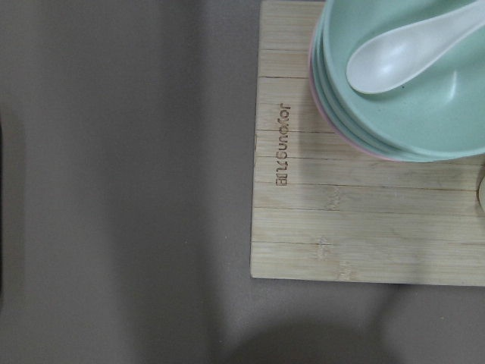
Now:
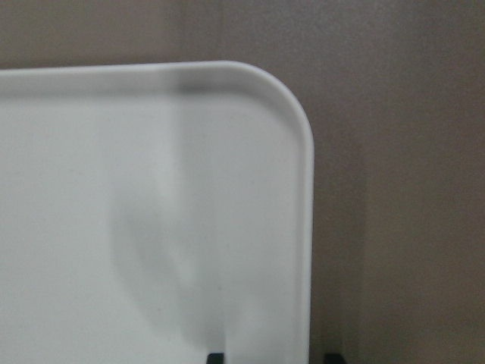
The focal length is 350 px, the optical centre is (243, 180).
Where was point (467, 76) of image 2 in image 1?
[63, 97]
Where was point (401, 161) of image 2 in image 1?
[40, 131]
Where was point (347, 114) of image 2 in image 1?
[18, 110]
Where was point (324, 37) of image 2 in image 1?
[8, 76]
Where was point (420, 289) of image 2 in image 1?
[50, 186]
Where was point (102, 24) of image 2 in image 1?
out of view
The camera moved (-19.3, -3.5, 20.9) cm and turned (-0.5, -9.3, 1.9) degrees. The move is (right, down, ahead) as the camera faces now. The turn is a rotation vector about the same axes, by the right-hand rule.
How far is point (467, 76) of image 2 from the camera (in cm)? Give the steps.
In image 1: (63, 97)
Lens distortion: small
With the camera's turn undone = (63, 97) rotated by (0.5, 9.3, -1.9) degrees = (127, 104)
Disparity in x = 127 - 467 = -340 px
Pixels from centre = 127 - 243 = -116 px
Depth = (focal length * move right - pixels from centre * move ahead) / disparity = (350 * (-19.3) - (-116) * 20.9) / (-340) = (-6755 - (-2424.4)) / (-340) = -4330.6 / (-340) = 12.7 cm
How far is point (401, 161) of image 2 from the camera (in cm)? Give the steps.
In image 1: (40, 131)
Lens distortion: small
With the camera's turn undone = (40, 131) rotated by (0.5, 9.3, -1.9) degrees = (108, 137)
Disparity in x = 108 - 401 = -293 px
Pixels from centre = 108 - 243 = -135 px
Depth = (focal length * move right - pixels from centre * move ahead) / disparity = (350 * (-19.3) - (-135) * 20.9) / (-293) = (-6755 - (-2821.5)) / (-293) = -3933.5 / (-293) = 13.4 cm
